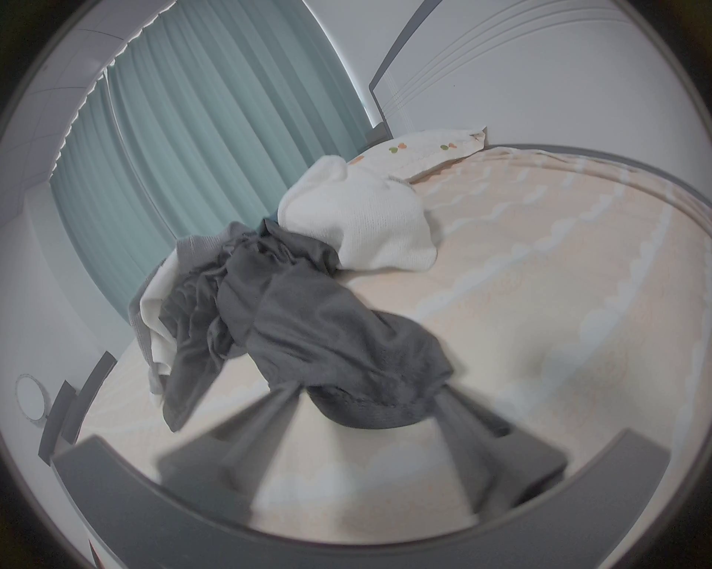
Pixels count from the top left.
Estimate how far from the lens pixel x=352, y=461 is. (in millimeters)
71 mm
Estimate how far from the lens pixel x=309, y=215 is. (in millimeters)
178 mm
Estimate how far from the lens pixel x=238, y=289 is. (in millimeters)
166 mm
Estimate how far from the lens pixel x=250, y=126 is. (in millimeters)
947 mm
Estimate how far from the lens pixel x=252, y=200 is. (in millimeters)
1212 mm
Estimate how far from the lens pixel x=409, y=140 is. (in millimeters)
411 mm
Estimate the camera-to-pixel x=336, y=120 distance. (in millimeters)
1053 mm
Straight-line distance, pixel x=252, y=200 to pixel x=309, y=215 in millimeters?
1352 mm
